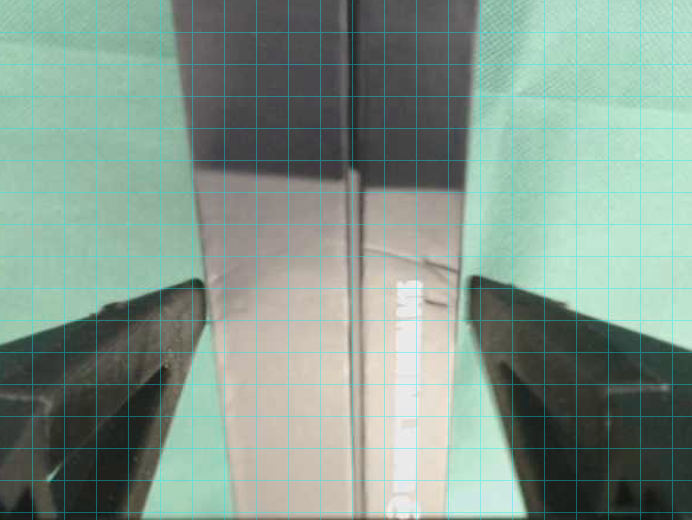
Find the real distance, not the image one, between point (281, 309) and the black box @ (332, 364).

1.7 cm

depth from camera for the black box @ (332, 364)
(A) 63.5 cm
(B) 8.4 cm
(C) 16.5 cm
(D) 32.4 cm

C

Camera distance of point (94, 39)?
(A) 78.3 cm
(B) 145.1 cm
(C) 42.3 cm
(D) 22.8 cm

D

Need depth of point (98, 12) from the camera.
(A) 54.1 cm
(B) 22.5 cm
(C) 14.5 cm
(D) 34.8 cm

B

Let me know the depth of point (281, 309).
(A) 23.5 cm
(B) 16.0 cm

B

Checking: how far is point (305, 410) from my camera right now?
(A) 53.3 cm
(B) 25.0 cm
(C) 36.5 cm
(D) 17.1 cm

D

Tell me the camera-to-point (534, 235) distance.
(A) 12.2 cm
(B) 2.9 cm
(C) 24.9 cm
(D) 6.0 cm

C

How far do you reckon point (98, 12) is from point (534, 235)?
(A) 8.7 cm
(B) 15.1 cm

B

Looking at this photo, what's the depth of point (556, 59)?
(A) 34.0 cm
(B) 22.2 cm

B

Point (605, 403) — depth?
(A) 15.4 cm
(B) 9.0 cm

B

